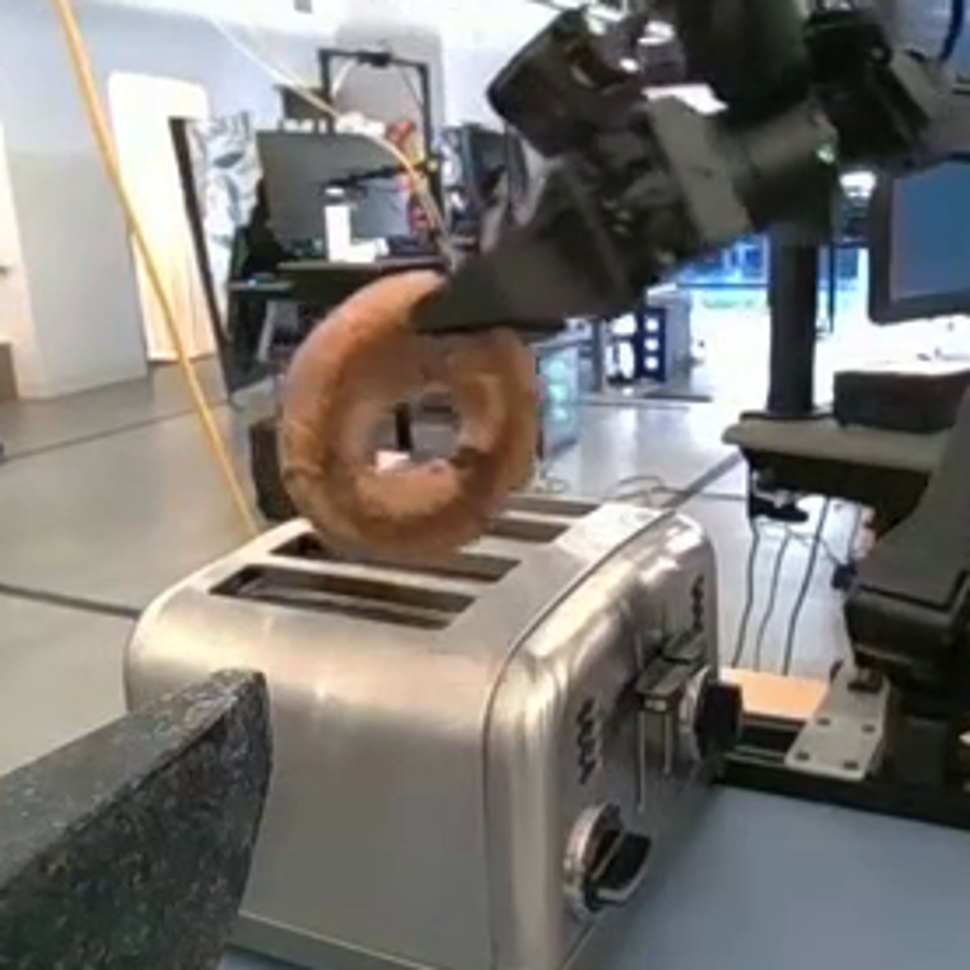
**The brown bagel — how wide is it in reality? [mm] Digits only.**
106

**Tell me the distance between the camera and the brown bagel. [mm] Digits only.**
484

